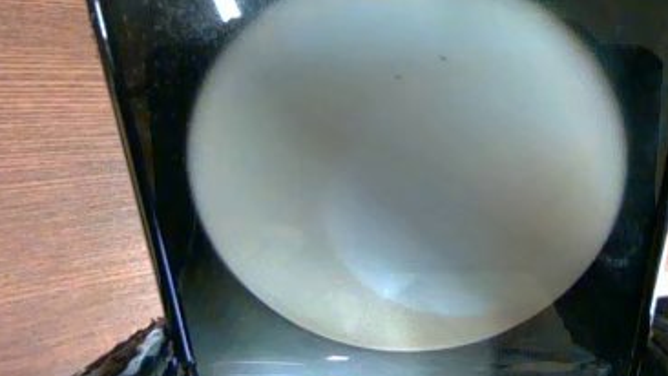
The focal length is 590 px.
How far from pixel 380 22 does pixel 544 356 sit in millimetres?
58

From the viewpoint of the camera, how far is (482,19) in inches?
2.80

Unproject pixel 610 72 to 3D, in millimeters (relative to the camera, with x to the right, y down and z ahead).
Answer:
(36, -15, 72)

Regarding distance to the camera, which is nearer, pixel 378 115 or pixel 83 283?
pixel 378 115

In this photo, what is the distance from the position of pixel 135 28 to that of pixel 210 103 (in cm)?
1.2

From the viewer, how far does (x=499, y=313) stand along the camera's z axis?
3.55 inches

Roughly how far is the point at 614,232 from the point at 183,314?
0.065m

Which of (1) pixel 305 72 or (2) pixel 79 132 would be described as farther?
(2) pixel 79 132

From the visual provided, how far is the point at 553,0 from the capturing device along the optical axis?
0.069 m

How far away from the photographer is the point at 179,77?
0.078 meters

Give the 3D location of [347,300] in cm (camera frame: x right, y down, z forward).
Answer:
(0.2, 1.7, 9.1)

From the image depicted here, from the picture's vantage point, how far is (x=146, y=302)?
33.0 cm

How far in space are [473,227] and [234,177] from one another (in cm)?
3.4

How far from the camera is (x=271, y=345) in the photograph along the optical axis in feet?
0.313

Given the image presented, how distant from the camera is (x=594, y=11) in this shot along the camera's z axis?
0.069 m

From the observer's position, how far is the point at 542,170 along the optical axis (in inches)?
3.13

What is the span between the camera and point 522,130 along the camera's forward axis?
77 mm

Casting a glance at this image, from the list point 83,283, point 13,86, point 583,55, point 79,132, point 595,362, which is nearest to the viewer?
point 583,55

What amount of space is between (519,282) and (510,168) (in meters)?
0.019

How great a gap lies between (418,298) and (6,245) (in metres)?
0.245

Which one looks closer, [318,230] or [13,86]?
[318,230]

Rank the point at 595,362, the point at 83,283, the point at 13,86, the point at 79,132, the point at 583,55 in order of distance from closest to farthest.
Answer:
the point at 583,55, the point at 595,362, the point at 13,86, the point at 79,132, the point at 83,283

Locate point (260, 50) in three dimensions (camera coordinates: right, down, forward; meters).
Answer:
(-0.009, -0.017, 0.076)
